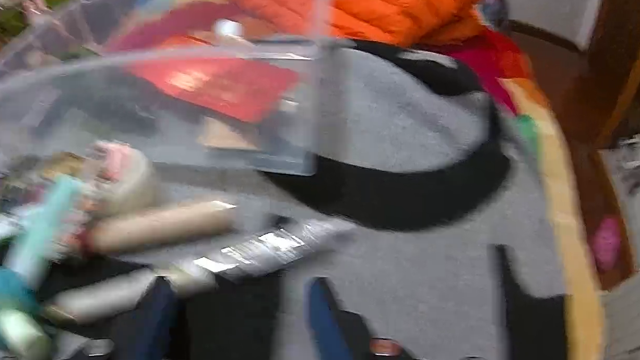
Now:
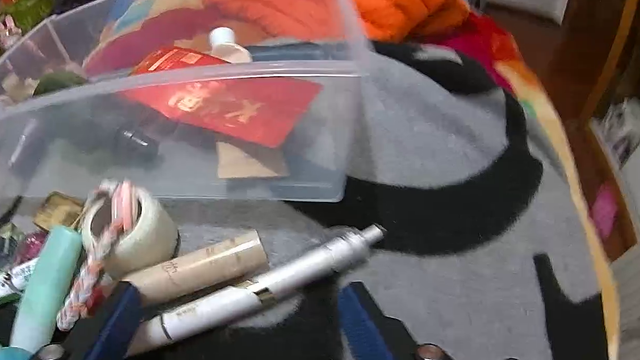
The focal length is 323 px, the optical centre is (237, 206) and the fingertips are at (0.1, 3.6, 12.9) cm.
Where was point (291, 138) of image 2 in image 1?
[269, 117]
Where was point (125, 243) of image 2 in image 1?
[115, 191]
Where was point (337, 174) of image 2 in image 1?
[307, 151]
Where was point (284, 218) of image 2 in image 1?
[259, 186]
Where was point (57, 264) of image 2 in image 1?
[56, 206]
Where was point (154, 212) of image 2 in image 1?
[145, 171]
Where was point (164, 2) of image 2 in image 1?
out of view
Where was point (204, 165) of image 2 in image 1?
[194, 136]
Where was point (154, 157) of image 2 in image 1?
[153, 127]
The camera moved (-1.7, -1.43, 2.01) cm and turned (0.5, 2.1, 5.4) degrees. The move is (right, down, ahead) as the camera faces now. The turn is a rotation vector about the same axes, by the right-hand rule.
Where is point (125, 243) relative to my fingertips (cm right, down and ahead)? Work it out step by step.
Match in image 1: (115, 191)
Lens distortion: small
Corrected for the turn = (115, 191) rotated by (-0.5, -2.1, -5.4) degrees = (101, 206)
Parallax in y = 206 - 243 = -37 px
Pixels from centre = 206 - 206 = 0 px
Depth = (focal length * move down - pixels from centre * move ahead) / parallax = (323 * (-1.43) - 0 * 2.01) / (-37) = (-461.89 - 0) / (-37) = -461.89 / (-37) = 12.5 cm
Right of the camera ≈ -4.5 cm
Down from the camera ≈ 1.5 cm
From the fingertips = (right, down, depth) - fingertips = (-4.5, 1.5, 12.5) - (0.1, 3.6, 12.9) = (-4.6, -2.1, -0.4) cm
Between the fingers? no
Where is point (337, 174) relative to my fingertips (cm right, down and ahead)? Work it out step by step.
Match in image 1: (307, 151)
Lens distortion: small
Corrected for the turn = (307, 151) rotated by (-0.5, -2.1, -5.4) degrees = (289, 149)
Parallax in x = 289 - 337 = -48 px
Pixels from centre = 289 - 237 = 52 px
Depth = (focal length * move right - pixels from centre * move ahead) / parallax = (323 * (-1.7) - 52 * 2.01) / (-48) = (-549.1 - 104.52) / (-48) = -653.62 / (-48) = 13.6 cm
Right of the camera ≈ 4.4 cm
Down from the camera ≈ -1.4 cm
From the fingertips = (right, down, depth) - fingertips = (4.4, -1.4, 13.6) - (0.1, 3.6, 12.9) = (4.3, -5.0, 0.7) cm
Between the fingers? no
